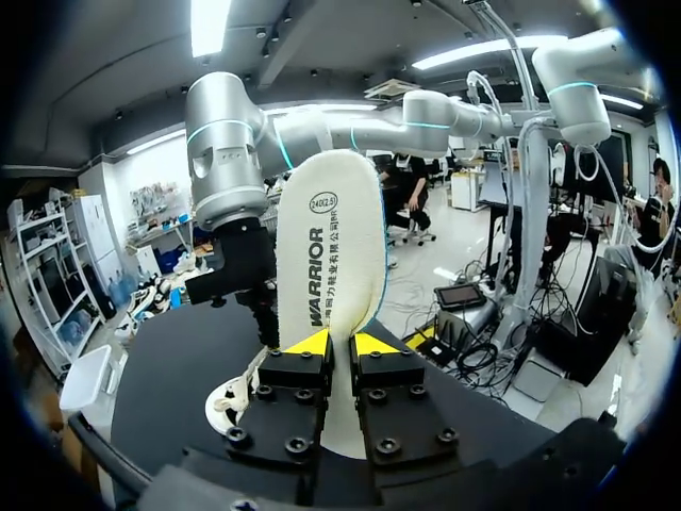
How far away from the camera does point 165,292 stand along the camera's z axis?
110.8cm

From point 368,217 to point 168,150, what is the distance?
5125 mm

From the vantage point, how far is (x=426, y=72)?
3.342 m

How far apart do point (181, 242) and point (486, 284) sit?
467.3 cm

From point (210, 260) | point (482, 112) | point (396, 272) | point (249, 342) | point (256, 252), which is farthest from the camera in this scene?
point (396, 272)

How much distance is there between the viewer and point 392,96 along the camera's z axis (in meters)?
4.452

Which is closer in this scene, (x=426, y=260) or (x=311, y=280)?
(x=311, y=280)

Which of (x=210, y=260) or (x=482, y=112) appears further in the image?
(x=210, y=260)

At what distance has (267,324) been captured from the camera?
259mm

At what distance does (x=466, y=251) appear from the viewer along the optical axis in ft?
7.584

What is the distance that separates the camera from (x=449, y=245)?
252.6 centimetres

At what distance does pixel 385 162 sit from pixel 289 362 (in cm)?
342.6

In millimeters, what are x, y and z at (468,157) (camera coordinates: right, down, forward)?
(3533, -2613, 5208)

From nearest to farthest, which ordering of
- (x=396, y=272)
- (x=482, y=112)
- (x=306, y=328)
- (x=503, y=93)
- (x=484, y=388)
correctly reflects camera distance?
(x=306, y=328) < (x=482, y=112) < (x=484, y=388) < (x=396, y=272) < (x=503, y=93)

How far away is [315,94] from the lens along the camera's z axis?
3.958m

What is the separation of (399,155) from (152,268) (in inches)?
159.50

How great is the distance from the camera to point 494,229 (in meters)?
1.192

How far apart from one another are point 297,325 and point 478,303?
1157 millimetres

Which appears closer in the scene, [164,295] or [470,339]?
[470,339]

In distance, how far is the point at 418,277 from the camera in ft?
6.610

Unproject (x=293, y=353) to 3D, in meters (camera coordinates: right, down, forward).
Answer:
(-0.022, 0.047, 0.092)

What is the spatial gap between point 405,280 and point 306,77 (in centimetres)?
454.8

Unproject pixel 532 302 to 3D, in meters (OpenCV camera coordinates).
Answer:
(0.948, 0.263, 0.802)
